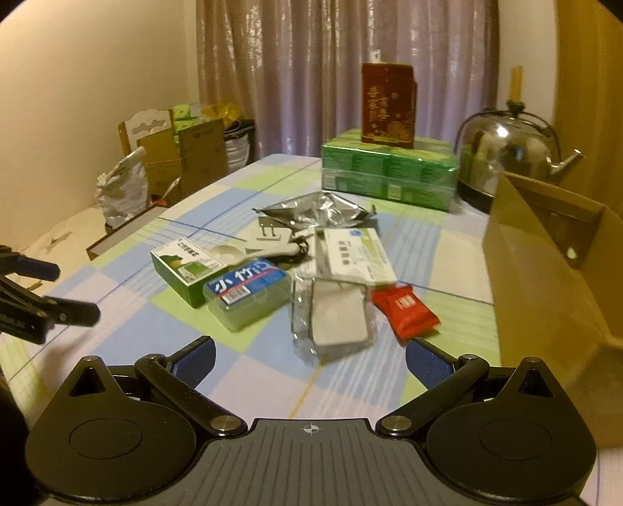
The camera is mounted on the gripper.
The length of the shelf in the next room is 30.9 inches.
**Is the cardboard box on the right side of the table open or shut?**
The cardboard box on the right is open.

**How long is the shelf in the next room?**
30.9 inches

**I need the actual distance from the brown cardboard container seen at [557, 273] to the silver foil pouch seen at [315, 210], not the on-screen one. (Unit: m)**
approx. 0.331 m

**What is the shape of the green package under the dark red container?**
A rectangular block

**Camera distance of the white leaflet box seen at [352, 253] (m)?**
approx. 0.350 m

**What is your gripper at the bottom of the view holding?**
Nothing

